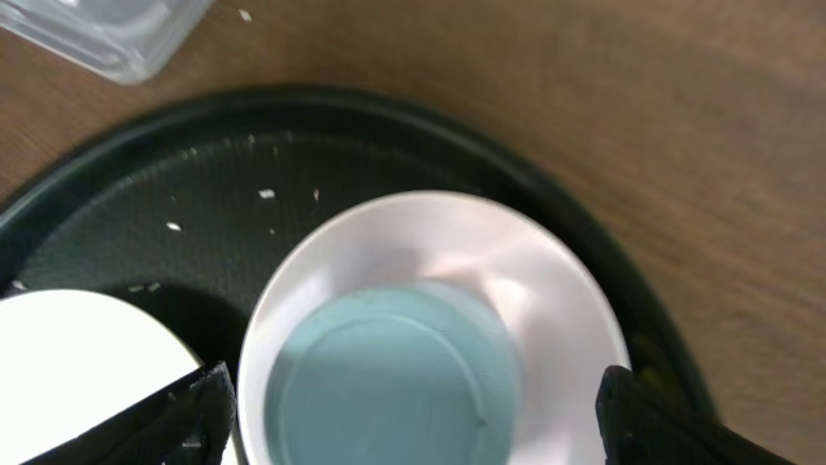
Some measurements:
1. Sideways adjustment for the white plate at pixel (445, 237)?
Probably 1.3 cm to the right.
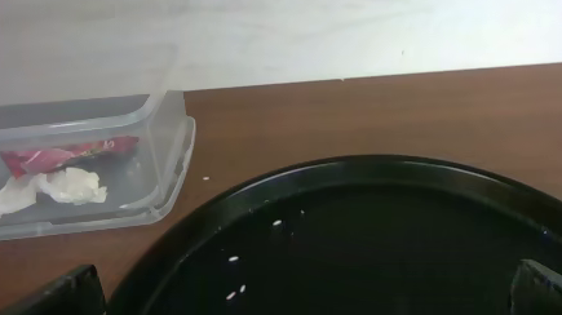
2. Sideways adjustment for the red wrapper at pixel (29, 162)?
Probably 25.4 cm to the left.
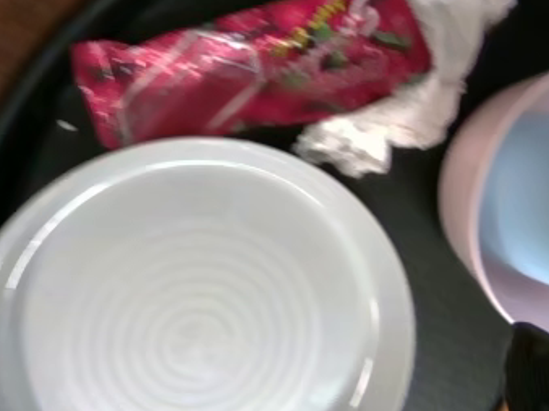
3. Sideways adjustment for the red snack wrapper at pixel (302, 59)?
Probably 2.0 cm to the right.
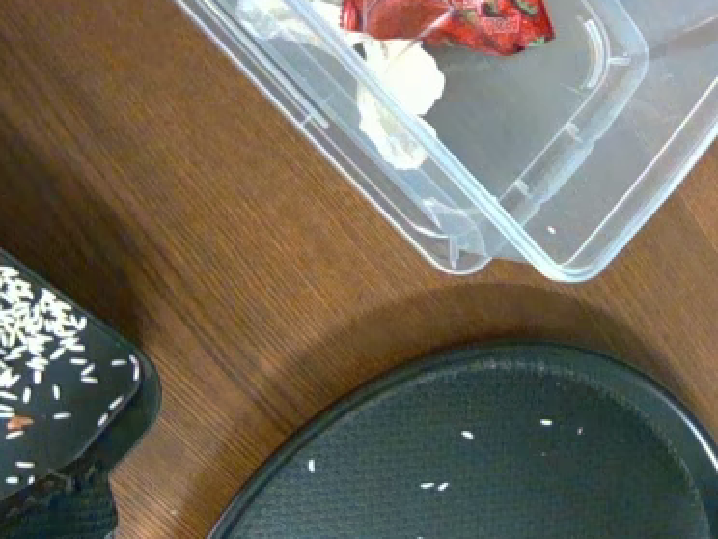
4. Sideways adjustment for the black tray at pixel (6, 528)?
Probably 4.7 cm to the left.
